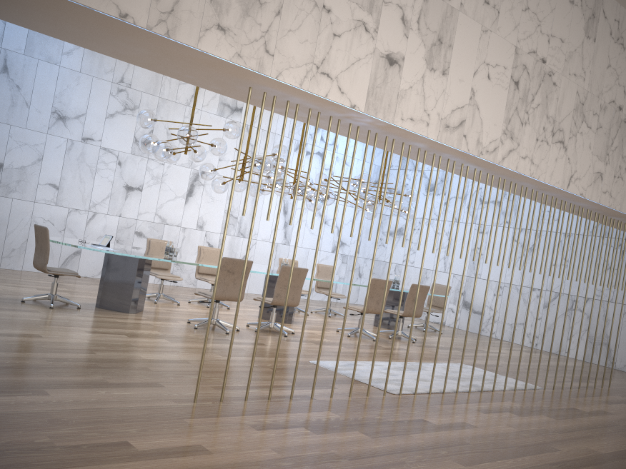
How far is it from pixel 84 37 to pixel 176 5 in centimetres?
80

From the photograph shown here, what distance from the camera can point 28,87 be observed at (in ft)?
36.2

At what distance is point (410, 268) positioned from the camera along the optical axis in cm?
1624

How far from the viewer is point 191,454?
3716 mm

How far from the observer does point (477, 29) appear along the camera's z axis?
6.18 metres

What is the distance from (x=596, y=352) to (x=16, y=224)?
11.2m

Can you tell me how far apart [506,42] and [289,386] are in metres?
4.09

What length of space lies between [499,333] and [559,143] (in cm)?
756

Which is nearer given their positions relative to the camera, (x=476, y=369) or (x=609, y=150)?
(x=609, y=150)

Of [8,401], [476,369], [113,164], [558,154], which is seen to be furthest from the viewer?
[113,164]

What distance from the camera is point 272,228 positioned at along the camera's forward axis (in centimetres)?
1485

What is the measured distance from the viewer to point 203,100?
13.3 meters

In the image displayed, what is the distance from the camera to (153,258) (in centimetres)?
795

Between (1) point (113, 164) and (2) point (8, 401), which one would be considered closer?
(2) point (8, 401)

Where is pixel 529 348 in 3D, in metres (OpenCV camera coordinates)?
(4.48, 2.37, 13.24)

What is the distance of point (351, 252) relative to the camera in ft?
54.6

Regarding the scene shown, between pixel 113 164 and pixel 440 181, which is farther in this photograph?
pixel 440 181

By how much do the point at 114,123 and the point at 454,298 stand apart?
338 inches

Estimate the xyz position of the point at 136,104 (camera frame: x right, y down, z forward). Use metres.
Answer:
(-3.46, -2.55, 12.36)

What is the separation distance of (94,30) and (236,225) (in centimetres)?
1004

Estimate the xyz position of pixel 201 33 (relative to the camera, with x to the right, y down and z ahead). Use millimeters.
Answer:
(-752, -1349, 4235)

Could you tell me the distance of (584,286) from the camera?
12864 millimetres

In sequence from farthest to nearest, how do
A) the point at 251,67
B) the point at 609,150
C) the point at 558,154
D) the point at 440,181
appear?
the point at 440,181 → the point at 609,150 → the point at 558,154 → the point at 251,67
